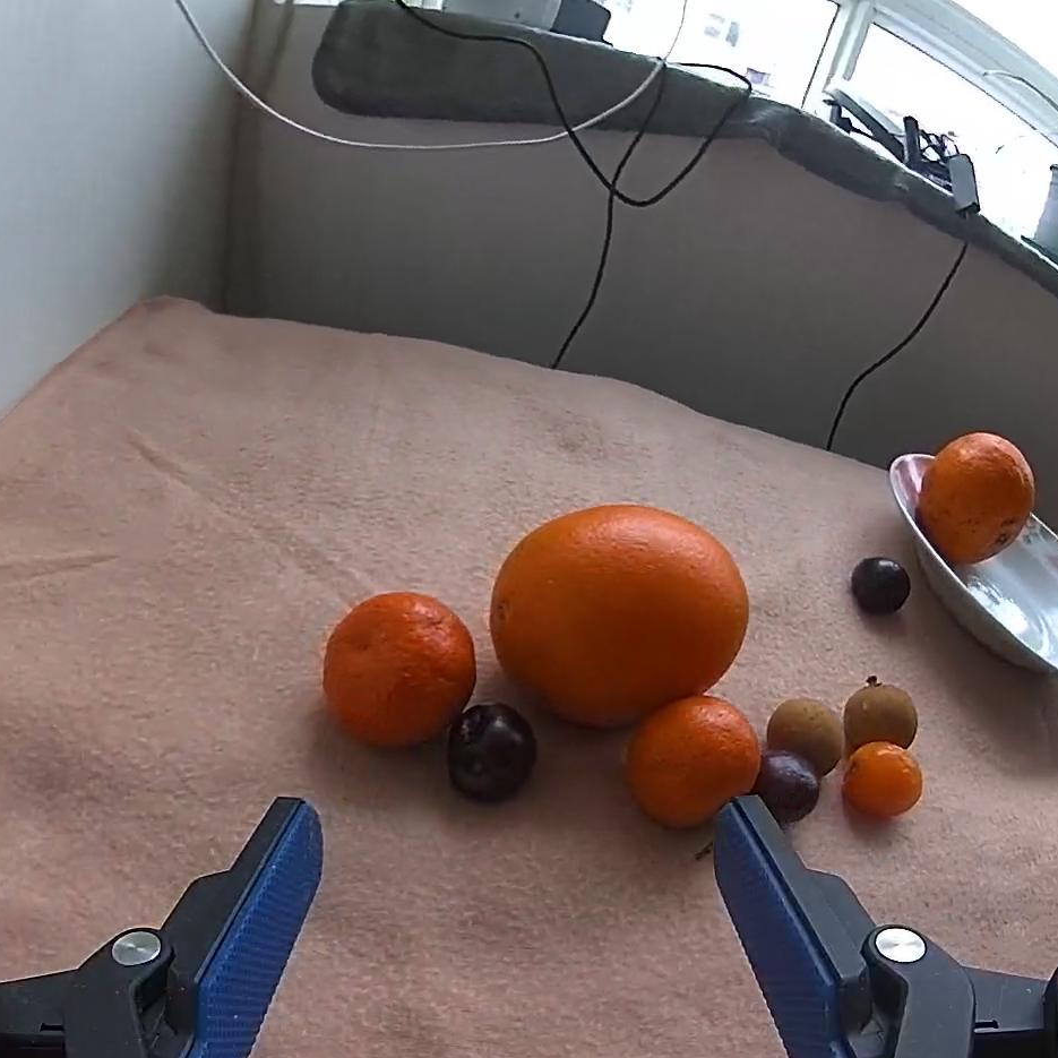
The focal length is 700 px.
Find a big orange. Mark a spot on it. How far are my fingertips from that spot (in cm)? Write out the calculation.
Where the fingertips would meet: pixel (517, 807), depth ≈ 13.1 cm
Big orange: pixel (617, 616), depth ≈ 17.7 cm
Forward = object depth - fingertip depth = 17.7 - 13.1 = 4.6 cm
Right of the fingertips ≈ 2.5 cm
Down from the fingertips ≈ -3.7 cm
Straight-line distance = sqrt(forward^2 + right^2 + down^2) = sqrt(4.6^2 + 2.5^2 + (-3.7)^2) = 6.4 cm
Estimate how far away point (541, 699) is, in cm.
19.1
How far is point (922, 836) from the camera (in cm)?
20.2
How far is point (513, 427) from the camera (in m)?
0.312
